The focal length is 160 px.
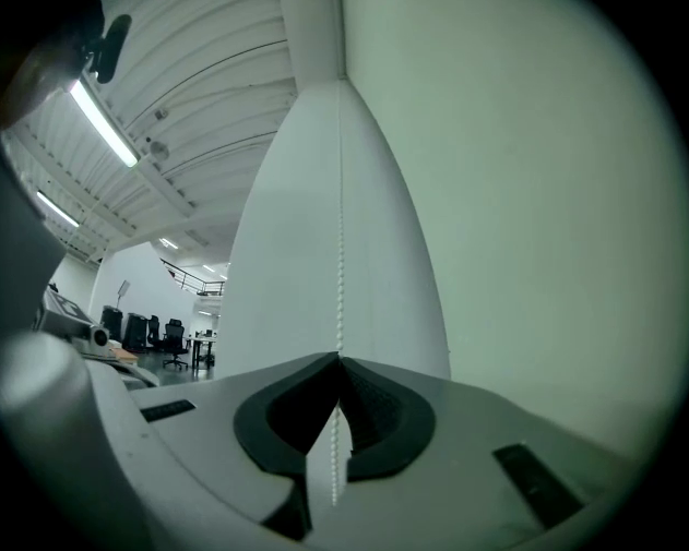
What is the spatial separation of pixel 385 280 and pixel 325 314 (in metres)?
0.07

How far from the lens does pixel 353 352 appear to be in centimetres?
14.3

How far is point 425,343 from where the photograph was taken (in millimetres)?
135

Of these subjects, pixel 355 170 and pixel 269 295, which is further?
pixel 355 170

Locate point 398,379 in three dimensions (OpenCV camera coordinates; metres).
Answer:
(0.028, 0.054, 0.076)

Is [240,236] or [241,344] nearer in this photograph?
[241,344]

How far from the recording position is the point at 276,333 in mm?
146

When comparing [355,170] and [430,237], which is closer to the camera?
[430,237]

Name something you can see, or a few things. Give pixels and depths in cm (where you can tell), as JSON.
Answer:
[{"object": "white wall", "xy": [288, 279], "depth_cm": 16.4}, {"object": "bead chain", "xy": [341, 260]}]

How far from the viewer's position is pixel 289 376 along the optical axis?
7.7 cm

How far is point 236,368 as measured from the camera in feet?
0.44

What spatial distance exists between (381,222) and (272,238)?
12.9cm

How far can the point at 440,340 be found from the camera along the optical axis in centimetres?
13.4

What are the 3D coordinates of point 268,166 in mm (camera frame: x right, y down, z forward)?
(-132, -190, 241)

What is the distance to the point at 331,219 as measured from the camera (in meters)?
0.19

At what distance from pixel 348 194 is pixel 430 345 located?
0.634 ft

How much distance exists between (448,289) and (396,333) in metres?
0.06

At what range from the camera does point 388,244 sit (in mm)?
171
